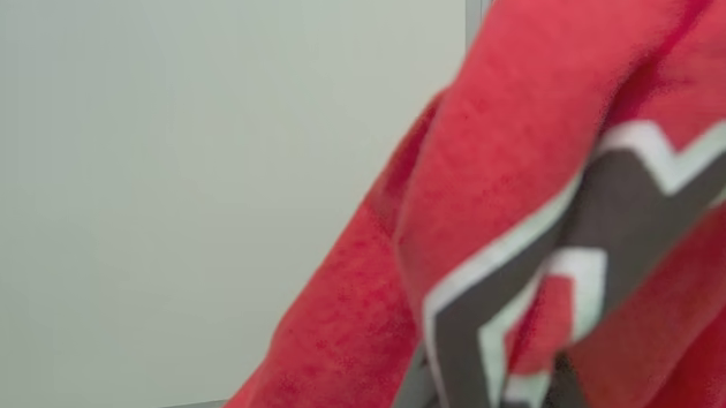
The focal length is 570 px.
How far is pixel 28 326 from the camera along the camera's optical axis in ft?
2.60

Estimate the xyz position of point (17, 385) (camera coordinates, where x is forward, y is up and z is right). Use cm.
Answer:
(81.9, -23.8, -44.2)

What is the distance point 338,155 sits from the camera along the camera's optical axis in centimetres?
72.6

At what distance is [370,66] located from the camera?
691 mm

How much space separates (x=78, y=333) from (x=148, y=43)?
379mm

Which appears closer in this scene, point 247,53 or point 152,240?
point 247,53

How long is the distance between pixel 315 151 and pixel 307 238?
0.376ft

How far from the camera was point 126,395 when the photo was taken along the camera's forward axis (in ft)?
2.73

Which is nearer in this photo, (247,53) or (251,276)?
(247,53)

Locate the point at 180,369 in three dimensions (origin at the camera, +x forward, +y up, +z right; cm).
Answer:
(81.9, -22.6, -24.3)

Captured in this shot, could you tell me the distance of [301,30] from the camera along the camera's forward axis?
0.68 meters

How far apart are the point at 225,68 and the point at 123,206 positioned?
0.677 feet

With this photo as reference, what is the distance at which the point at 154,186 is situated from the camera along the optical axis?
2.407ft

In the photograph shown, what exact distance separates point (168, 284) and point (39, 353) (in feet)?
0.62

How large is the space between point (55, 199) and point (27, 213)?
3.7 centimetres

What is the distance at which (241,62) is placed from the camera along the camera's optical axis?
2.259 ft

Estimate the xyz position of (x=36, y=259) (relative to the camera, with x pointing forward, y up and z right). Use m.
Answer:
(0.761, -0.069, -0.381)

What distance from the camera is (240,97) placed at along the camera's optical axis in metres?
0.70

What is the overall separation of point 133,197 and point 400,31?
36.8 centimetres

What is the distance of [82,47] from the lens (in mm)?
682
